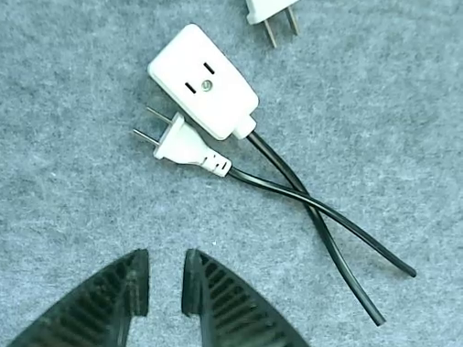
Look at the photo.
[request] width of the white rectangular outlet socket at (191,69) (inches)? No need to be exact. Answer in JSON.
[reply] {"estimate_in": 1}
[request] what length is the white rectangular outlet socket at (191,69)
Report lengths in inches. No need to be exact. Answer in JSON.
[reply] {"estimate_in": 2}
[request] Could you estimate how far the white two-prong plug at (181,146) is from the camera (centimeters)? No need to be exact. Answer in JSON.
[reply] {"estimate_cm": 20}
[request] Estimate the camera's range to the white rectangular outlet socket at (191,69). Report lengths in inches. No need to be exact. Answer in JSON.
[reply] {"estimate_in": 7}
